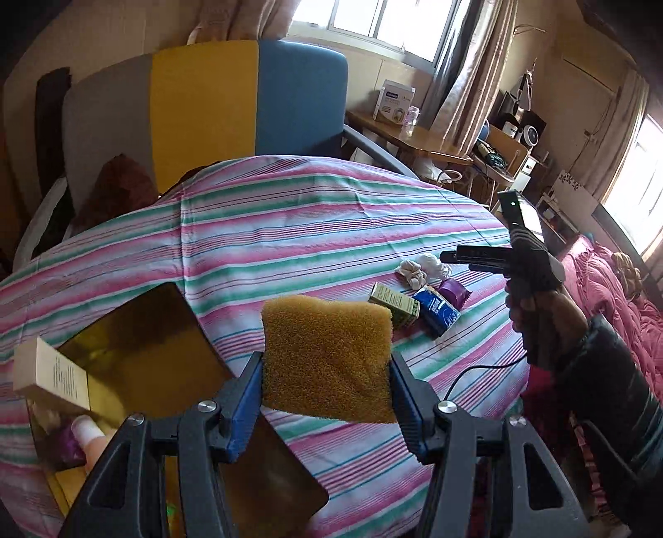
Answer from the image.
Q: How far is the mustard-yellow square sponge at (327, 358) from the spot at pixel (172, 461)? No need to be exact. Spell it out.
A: Twenty-two centimetres
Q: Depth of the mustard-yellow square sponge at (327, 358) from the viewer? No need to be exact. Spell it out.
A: Ten centimetres
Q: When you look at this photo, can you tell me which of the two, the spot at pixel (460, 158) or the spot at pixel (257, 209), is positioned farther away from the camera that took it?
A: The spot at pixel (460, 158)
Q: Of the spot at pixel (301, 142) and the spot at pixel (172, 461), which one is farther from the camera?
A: The spot at pixel (301, 142)
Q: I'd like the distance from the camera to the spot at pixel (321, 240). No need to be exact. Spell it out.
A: Forty-three centimetres
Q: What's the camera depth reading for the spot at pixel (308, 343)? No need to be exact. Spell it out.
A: Eleven centimetres
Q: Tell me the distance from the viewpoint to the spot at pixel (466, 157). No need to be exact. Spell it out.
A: One hundred thirteen centimetres
